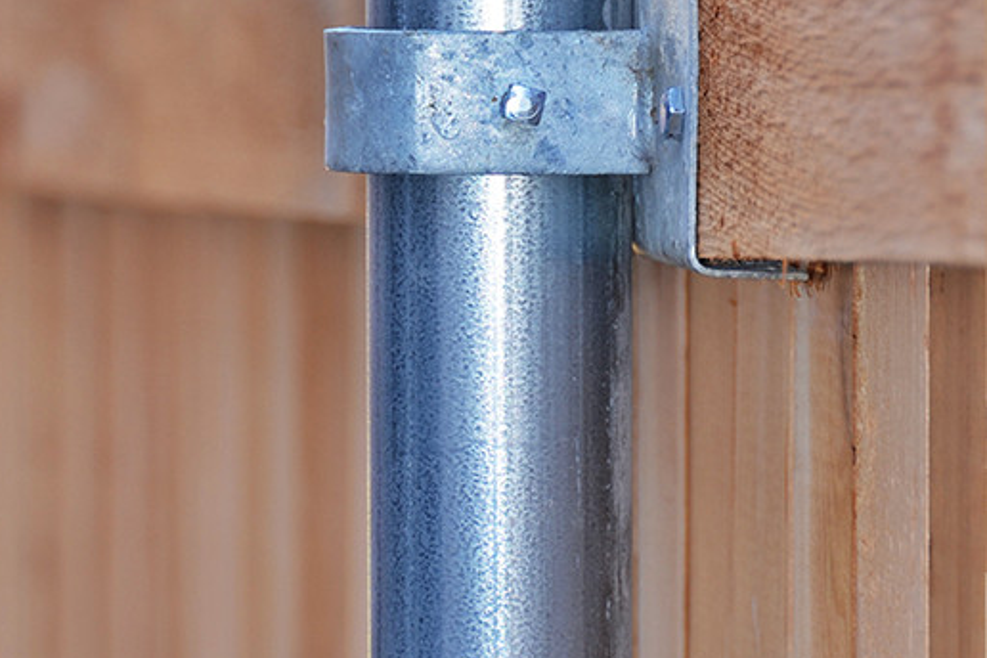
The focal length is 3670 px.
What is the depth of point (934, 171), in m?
0.77
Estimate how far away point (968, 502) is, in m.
0.82
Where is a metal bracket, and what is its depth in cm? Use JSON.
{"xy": [536, 111], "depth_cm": 84.6}
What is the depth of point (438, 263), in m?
0.86
